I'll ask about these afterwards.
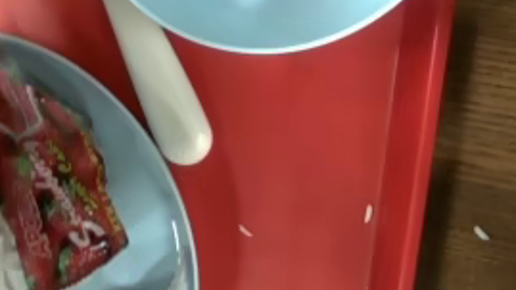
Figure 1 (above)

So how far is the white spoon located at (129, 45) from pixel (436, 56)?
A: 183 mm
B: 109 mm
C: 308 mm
B

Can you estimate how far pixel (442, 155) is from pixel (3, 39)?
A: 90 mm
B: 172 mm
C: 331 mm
B

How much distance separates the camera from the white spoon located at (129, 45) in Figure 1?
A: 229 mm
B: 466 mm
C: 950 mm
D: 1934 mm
A

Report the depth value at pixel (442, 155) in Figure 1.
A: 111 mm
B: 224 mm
B

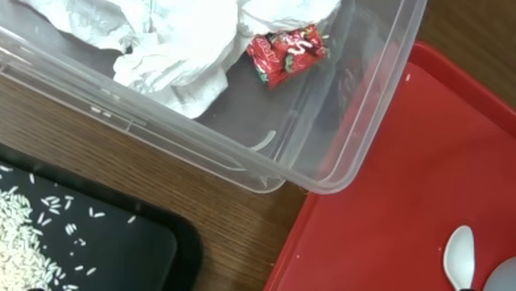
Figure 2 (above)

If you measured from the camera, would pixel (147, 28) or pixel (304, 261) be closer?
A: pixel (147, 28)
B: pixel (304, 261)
A

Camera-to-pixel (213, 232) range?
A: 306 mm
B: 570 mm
A

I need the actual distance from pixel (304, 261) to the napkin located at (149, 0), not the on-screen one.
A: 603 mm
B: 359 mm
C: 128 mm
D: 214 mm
D

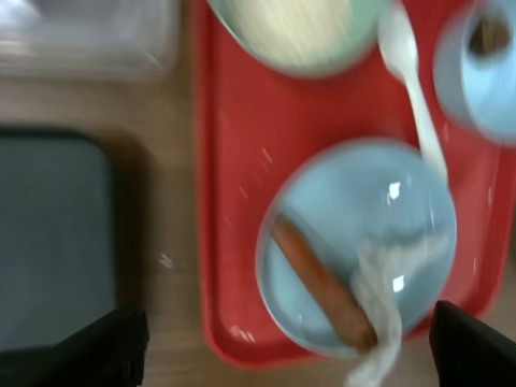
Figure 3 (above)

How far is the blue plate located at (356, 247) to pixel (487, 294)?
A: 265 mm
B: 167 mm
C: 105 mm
B

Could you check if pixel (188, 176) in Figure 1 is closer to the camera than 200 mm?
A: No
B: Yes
A

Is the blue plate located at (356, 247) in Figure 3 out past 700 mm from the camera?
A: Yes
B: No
B

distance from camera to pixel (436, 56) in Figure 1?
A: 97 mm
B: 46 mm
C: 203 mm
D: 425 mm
C

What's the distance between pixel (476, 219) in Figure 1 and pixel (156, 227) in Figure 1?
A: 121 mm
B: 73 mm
A

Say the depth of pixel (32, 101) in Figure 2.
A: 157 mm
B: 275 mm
B

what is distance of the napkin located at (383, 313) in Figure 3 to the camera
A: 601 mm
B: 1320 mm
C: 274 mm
C

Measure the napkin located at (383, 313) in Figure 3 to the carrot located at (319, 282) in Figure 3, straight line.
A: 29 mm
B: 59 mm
B

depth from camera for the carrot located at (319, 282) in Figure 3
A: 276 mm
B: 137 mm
A

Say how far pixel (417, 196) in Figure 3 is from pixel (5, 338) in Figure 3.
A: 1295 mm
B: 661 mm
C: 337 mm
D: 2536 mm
C

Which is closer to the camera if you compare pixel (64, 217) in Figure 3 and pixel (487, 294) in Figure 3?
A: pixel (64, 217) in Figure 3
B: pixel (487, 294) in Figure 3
A

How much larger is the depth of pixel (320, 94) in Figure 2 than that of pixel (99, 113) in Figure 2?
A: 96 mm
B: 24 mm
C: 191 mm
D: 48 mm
D

